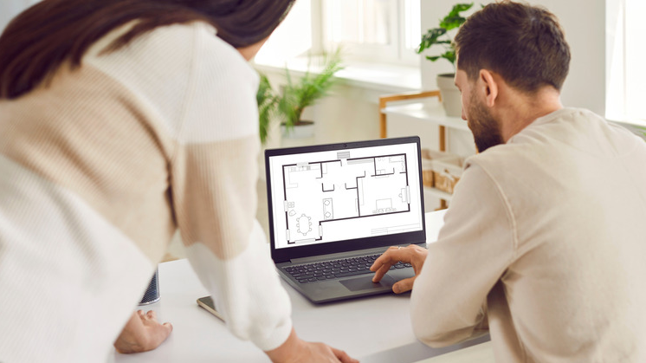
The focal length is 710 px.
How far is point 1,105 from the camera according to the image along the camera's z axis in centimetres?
77

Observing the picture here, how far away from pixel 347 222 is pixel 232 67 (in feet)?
3.07

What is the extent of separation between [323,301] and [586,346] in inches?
20.8

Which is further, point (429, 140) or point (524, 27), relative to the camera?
point (429, 140)

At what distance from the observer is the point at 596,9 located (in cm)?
288

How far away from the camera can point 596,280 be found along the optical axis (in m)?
1.10

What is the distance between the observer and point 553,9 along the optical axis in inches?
122

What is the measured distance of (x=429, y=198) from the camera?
4.24 metres

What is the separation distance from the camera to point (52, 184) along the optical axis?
2.35 ft

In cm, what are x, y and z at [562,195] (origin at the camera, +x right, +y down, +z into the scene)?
(36, 2, 108)

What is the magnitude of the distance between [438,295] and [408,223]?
23.1 inches

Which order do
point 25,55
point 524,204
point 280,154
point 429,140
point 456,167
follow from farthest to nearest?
point 429,140, point 456,167, point 280,154, point 524,204, point 25,55

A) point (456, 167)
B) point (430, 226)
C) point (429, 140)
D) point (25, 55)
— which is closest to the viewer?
point (25, 55)

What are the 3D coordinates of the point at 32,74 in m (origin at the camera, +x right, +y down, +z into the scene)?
(-0.31, -0.11, 0.75)

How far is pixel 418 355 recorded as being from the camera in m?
1.27

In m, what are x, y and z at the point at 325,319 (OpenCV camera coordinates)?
(0.00, 0.27, 1.38)

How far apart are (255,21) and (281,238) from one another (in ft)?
2.76

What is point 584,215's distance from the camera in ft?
3.57

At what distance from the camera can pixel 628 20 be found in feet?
9.28

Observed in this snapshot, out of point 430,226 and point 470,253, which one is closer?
point 470,253

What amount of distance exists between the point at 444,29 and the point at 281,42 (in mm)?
2852

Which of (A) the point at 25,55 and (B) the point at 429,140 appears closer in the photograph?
(A) the point at 25,55

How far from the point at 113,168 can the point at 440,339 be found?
711mm
